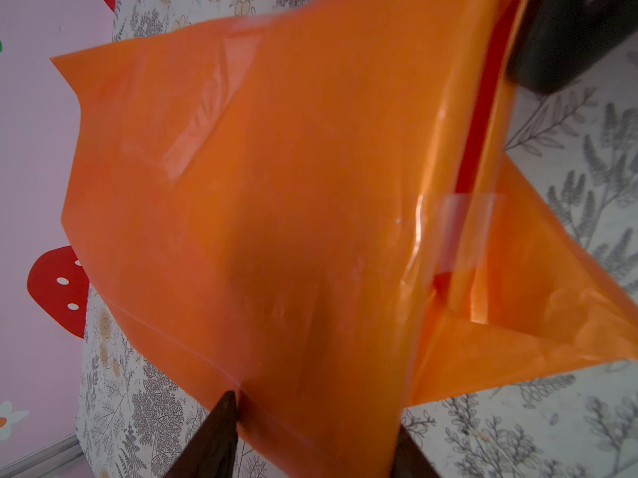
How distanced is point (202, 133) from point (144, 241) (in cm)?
5.1

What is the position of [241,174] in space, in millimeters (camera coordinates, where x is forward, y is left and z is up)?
(84, 25, 19)

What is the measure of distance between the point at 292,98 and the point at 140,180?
0.084 m

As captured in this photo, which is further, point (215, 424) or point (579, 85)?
point (579, 85)

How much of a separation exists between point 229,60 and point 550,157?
12.0 centimetres

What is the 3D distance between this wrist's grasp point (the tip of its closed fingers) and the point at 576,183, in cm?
12.1

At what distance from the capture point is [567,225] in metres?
0.103

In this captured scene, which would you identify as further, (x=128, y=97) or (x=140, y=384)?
(x=140, y=384)

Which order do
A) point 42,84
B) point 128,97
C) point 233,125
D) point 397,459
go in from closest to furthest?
point 397,459
point 233,125
point 128,97
point 42,84

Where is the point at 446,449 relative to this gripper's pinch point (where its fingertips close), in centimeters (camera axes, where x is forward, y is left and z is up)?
(3.2, -6.4, -3.9)

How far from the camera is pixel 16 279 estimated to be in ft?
0.979

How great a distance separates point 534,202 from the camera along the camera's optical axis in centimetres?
10.3

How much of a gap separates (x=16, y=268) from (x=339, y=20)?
437mm

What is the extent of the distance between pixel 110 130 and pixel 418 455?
182mm

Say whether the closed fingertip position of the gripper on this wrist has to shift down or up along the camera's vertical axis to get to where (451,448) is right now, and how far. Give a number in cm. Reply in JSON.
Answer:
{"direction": "down", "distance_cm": 3.7}

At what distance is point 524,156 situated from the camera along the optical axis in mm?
109

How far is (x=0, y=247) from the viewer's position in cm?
28.3

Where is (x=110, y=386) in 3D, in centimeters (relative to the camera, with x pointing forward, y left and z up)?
(33.2, 27.4, -18.1)

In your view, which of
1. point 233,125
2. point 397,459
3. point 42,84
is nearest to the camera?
point 397,459

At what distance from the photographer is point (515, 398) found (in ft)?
0.366

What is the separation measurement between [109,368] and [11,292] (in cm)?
14.0

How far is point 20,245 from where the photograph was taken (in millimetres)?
295

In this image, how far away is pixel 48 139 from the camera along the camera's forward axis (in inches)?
11.67

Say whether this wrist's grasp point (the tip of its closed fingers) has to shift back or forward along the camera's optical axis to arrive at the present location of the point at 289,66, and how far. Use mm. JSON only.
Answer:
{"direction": "back", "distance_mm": 19}

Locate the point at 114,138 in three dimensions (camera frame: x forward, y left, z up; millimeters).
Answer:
(132, 104, 48)

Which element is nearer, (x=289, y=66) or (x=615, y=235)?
(x=289, y=66)

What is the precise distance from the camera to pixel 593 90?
0.325 feet
